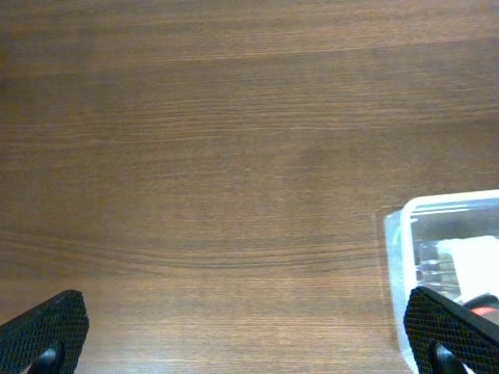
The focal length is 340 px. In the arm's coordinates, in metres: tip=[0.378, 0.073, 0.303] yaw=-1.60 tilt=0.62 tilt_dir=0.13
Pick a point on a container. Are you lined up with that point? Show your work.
Container: at (487, 242)
Spot straight below the gripper: (277, 255)
Error right in the image: about 0.221 m
Error up in the image: about 0.018 m
Image right, in the arm's axes = (cos(yaw), sin(yaw)) = (cos(-1.60), sin(-1.60)) = (-0.029, -1.000)
Image up, in the arm's axes = (-sin(yaw), cos(yaw)) = (1.000, -0.029)
Move = error right * image right + error up * image up = 0.221 * (-0.029, -1.000) + 0.018 * (1.000, -0.029) = (0.012, -0.222) m
New position = tip + move = (0.378, 0.073) + (0.012, -0.222) = (0.390, -0.149) m
Distance to move = sqrt(0.012^2 + (-0.222)^2) = 0.222 m
Lined up (within 0.02 m)? 0.222 >= 0.02, so no
